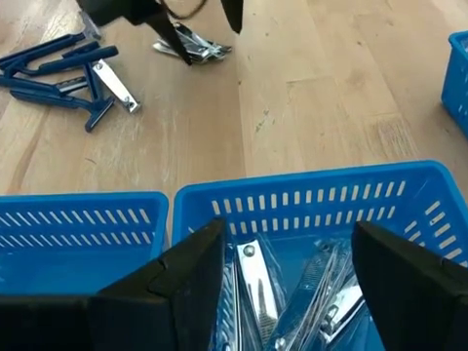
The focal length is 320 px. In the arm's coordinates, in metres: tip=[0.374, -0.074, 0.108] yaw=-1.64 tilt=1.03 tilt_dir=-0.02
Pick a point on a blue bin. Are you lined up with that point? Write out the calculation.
Blue bin: at (303, 199)
Spot straight below the gripper: (286, 309)
Gap right in the picture ≈ 0.013 m
Gap up in the picture ≈ 0.055 m
Picture right, in the arm's axes = (cos(yaw), sin(yaw)) = (cos(-1.64), sin(-1.64)) = (-0.069, -0.998)
Picture up, in the arm's axes = (-sin(yaw), cos(yaw)) = (0.998, -0.069)
Move = gap right × picture right + gap up × picture up = 0.013 × (-0.069, -0.998) + 0.055 × (0.998, -0.069) = (0.054, -0.017) m
Goal = tip + move = (0.374, -0.074) + (0.054, -0.017) = (0.428, -0.091) m
Distance to move = √(0.054² + (-0.017)²) = 0.057 m
Lined up (within 0.02 m)? 0.057 ≥ 0.02, so no
